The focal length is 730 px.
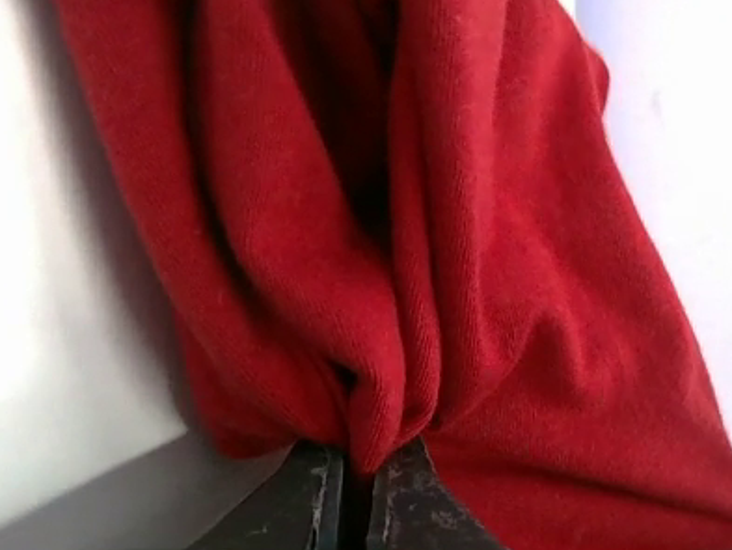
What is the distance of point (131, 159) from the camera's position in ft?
0.36

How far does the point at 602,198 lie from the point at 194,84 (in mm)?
93

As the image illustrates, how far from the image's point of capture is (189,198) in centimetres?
11.6

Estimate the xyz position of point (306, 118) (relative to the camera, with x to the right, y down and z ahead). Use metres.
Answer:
(-0.009, -0.025, 0.121)

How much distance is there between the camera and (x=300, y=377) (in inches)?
4.73

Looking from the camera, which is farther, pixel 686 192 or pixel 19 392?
pixel 686 192

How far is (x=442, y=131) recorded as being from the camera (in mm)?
122

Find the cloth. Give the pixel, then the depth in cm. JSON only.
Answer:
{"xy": [358, 461], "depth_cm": 11.6}

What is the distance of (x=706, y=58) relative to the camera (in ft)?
2.23

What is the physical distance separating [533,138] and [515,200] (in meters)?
0.02

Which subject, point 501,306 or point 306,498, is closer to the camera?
point 306,498

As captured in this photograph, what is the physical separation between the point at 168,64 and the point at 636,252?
0.11 m

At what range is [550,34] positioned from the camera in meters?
0.16

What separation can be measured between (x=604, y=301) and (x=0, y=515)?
12.5cm

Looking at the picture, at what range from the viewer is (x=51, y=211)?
10.5cm

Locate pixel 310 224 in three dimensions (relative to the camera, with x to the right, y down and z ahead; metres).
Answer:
(-0.009, -0.008, 0.119)

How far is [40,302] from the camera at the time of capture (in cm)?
10.2

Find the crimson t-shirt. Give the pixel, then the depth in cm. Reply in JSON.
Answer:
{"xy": [414, 209], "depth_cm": 12.4}
